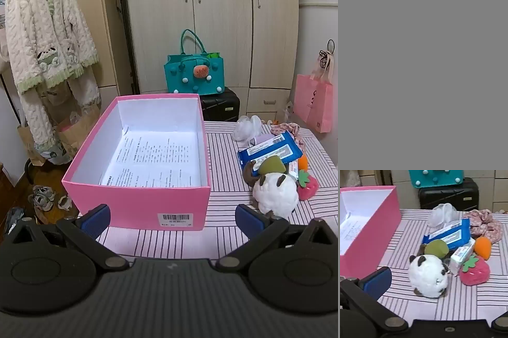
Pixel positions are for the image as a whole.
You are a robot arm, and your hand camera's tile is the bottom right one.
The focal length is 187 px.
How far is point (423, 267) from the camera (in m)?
0.30
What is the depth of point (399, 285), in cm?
35.2
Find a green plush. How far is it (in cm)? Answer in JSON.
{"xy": [436, 249], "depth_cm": 35.7}
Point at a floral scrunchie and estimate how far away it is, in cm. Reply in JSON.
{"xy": [485, 223], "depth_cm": 45.6}
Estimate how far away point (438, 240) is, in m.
0.37
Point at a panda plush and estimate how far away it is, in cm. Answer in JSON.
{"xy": [429, 277], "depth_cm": 29.8}
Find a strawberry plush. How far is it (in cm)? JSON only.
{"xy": [475, 273], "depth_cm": 33.6}
